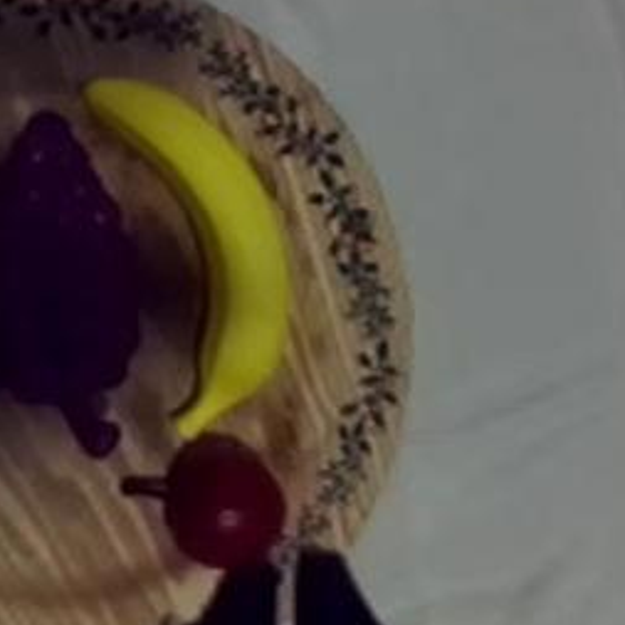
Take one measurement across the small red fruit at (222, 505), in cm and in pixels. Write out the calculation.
Physical size ≈ 5.2 cm
Edges: (175, 458), (267, 550)
Apparent size = √((267 − 175)² + (550 − 458)²) = 130 px
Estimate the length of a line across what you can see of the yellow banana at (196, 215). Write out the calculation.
Physical size ≈ 12.5 cm
Edges: (162, 89), (247, 397)
Apparent size = √((247 − 162)² + (397 − 89)²) = 320 px
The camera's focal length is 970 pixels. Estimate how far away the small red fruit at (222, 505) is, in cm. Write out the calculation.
Distance from the camera = focal length × physical size / apparent size = 970 × 5.2 / 130 = 38.8 cm
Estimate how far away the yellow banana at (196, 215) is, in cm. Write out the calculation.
Distance from the camera = focal length × physical size / apparent size = 970 × 12.5 / 320 = 37.9 cm
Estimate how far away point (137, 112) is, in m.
0.352
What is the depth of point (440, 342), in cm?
43.7
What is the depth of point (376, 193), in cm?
41.2
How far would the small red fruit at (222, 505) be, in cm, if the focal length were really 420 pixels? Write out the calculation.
Distance from the camera = focal length × physical size / apparent size = 420 × 5.2 / 130 = 16.8 cm
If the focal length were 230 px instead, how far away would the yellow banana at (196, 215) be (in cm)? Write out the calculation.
Distance from the camera = focal length × physical size / apparent size = 230 × 12.5 / 320 = 9.0 cm
